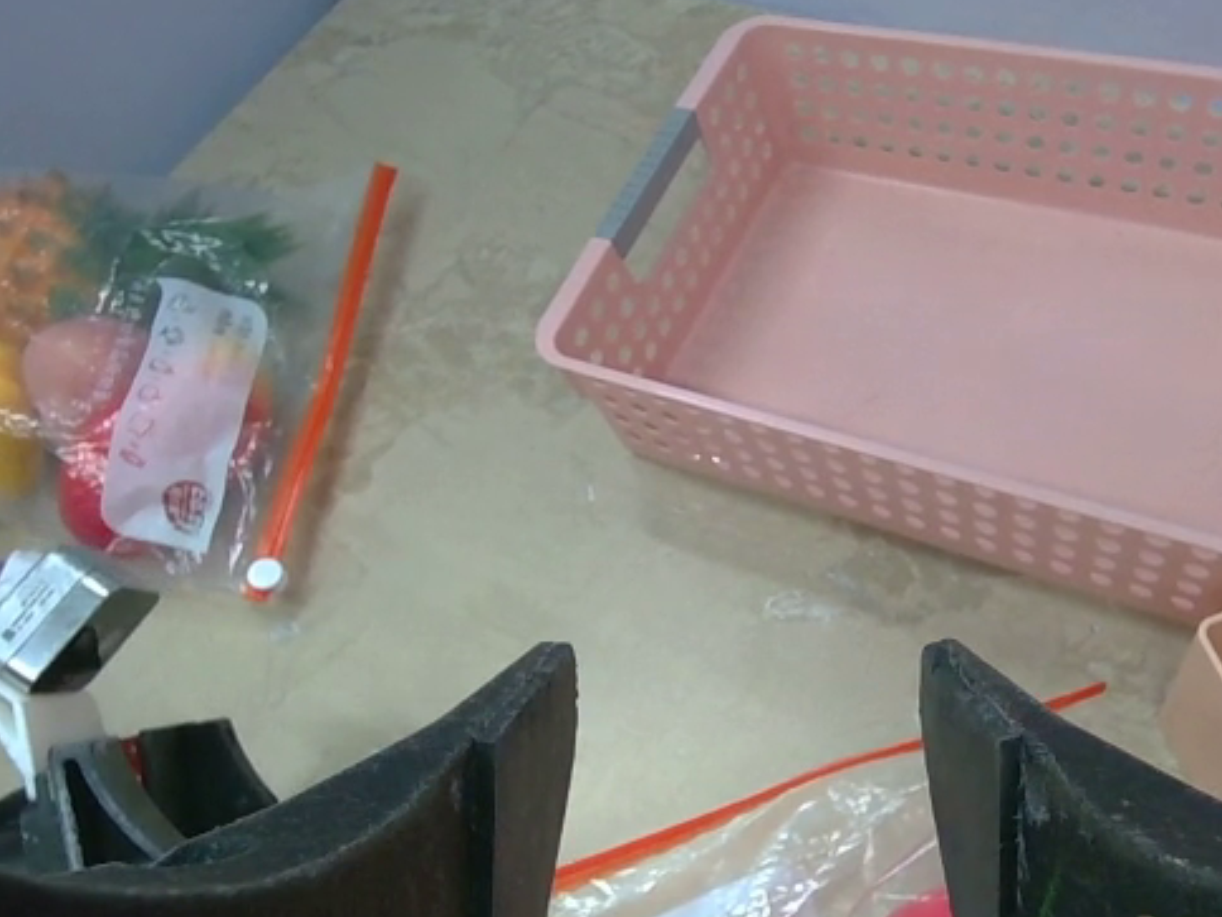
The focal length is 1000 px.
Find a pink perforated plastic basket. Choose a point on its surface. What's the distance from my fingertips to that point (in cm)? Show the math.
Where the fingertips would meet: pixel (746, 659), depth: about 15.0 cm
Pink perforated plastic basket: pixel (990, 503), depth: about 35.2 cm
Forward = object depth - fingertip depth = 35.2 - 15.0 = 20.2 cm
Right of the fingertips: about 8.5 cm
Down from the fingertips: about -3.4 cm
Total distance = sqrt(forward^2 + right^2 + down^2) = sqrt(20.2^2 + 8.5^2 + (-3.4)^2) = 22.2 cm
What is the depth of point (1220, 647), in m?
0.313
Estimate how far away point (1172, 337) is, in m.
0.437
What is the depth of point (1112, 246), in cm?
46.4
